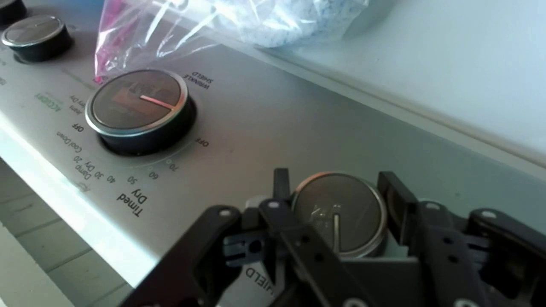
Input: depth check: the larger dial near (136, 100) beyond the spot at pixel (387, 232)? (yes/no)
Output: yes
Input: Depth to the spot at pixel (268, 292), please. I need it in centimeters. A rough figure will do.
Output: I'd say 15 centimeters.
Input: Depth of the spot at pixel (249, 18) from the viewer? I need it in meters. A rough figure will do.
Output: Somewhere near 0.26 meters.
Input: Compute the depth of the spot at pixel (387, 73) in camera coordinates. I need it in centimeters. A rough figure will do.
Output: Maybe 24 centimeters.
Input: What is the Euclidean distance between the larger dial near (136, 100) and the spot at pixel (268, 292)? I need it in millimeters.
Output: 149 millimeters or so.
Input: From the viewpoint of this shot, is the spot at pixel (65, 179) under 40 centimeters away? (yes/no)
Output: yes
